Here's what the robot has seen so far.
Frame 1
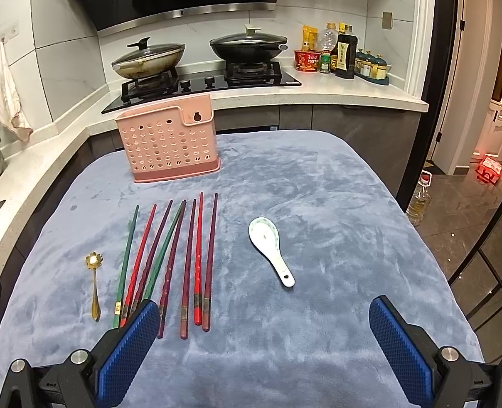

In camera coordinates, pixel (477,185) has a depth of 182.1 centimetres.
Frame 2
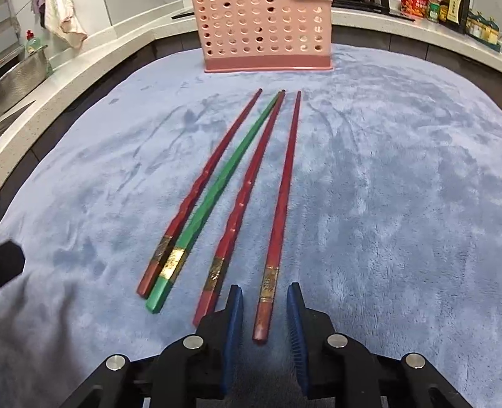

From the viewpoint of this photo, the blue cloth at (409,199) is 15.4 centimetres away.
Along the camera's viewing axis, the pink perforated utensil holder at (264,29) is 28.6 centimetres out.
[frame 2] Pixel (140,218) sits 17.4 centimetres from the camera.
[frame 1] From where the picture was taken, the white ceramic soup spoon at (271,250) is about 33.8 centimetres away.
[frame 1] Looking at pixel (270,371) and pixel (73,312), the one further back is pixel (73,312).
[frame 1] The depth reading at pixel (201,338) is 25.2 centimetres.
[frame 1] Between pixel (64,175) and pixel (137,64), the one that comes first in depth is pixel (64,175).
